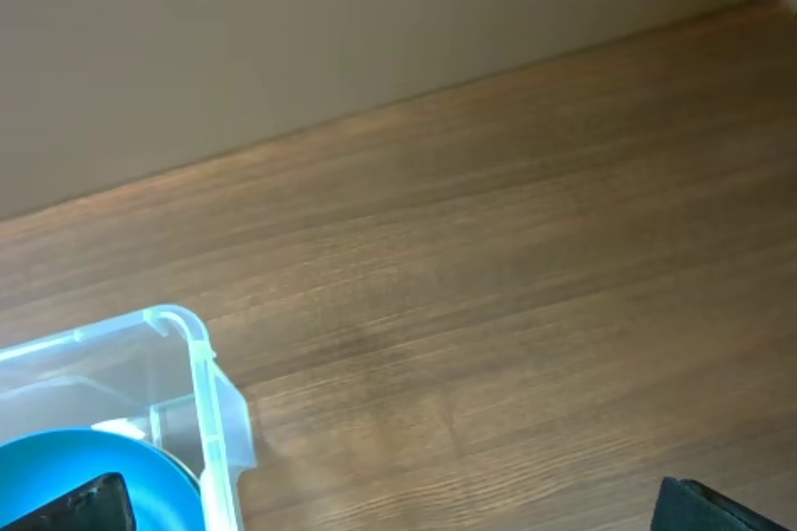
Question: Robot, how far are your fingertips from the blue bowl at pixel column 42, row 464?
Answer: 14.8 in.

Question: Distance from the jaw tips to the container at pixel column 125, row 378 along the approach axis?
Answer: 9.6 in.

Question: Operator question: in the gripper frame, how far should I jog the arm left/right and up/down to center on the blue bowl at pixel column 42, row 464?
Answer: Left by 9.8 in, down by 7.2 in.

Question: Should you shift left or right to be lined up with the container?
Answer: Left.

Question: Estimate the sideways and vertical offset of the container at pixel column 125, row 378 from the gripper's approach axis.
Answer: Left by 7.6 in, down by 5.2 in.

